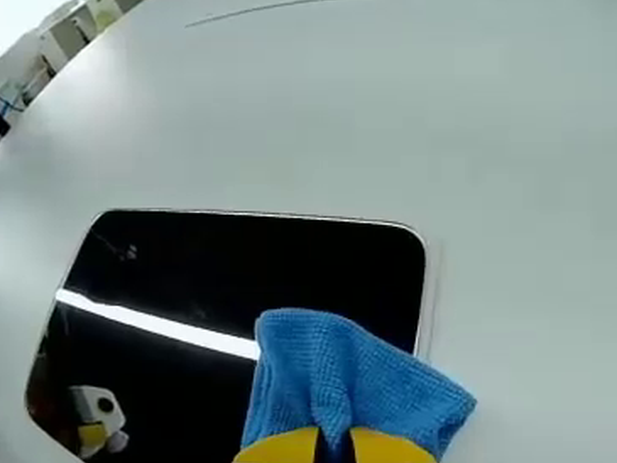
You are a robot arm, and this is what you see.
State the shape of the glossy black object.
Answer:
It looks like a rectangle with rounded corners.
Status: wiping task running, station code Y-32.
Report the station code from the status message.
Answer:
Y-32
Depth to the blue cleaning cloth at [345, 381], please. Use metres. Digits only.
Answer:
0.107
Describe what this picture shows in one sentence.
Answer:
A gripper with yellow fingertips holds a blue cloth against a glossy black panel on a pale surface.
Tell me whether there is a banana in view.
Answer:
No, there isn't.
